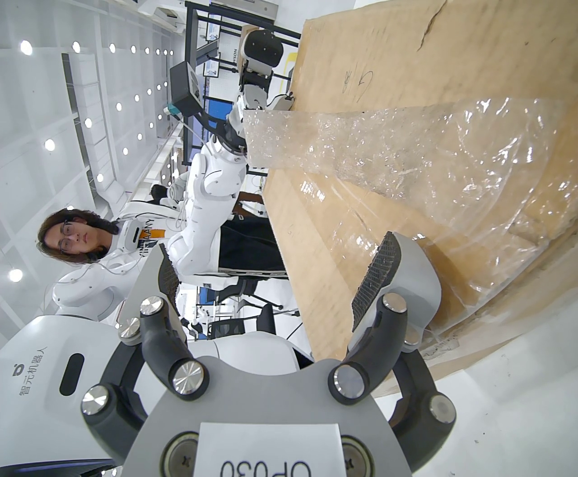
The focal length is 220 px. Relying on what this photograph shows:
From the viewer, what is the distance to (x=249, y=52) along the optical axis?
11.94 inches

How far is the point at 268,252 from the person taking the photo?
105.9cm

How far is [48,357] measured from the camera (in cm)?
34.9

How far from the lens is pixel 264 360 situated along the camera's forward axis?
1.628ft

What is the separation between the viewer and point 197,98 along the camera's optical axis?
306 mm

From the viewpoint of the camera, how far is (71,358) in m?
0.367

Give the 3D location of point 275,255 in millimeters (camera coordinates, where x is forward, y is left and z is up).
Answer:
(1065, 14, -122)

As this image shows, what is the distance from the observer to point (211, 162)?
426mm

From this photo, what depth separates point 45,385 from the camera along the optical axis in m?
0.321

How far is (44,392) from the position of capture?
315mm
